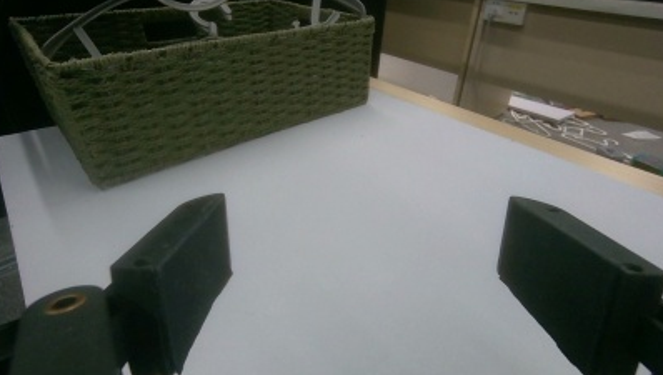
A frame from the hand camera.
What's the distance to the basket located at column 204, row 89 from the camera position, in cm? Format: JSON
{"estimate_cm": 37.5}
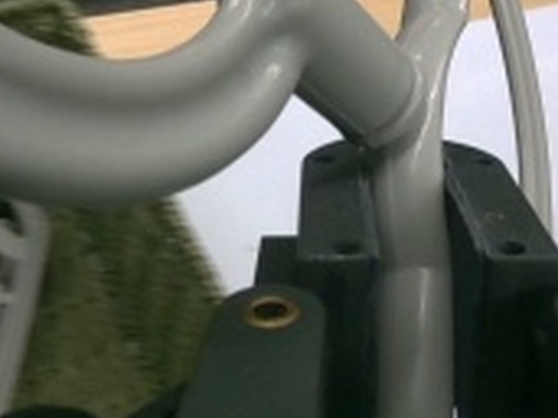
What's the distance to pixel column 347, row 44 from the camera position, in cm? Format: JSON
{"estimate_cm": 8.1}
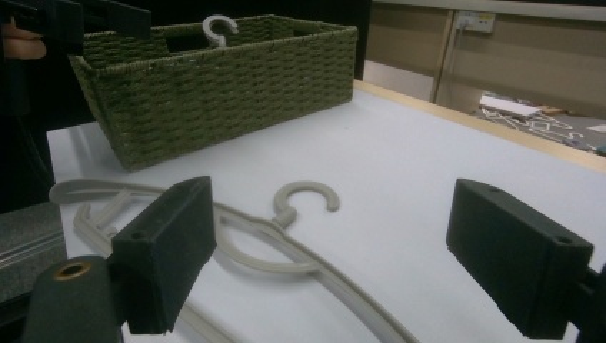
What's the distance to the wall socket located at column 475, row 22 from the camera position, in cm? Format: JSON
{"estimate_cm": 150.2}
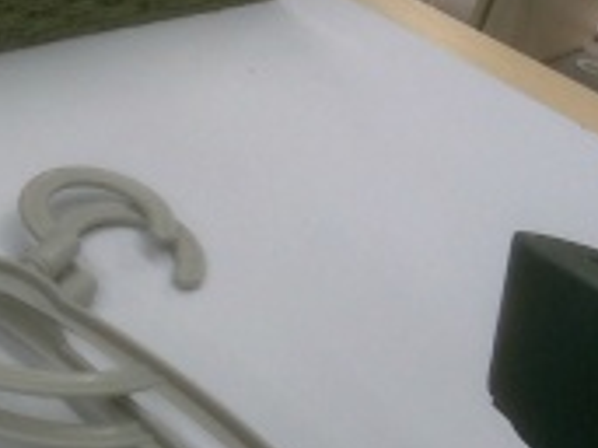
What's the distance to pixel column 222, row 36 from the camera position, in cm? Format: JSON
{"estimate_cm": 47.2}
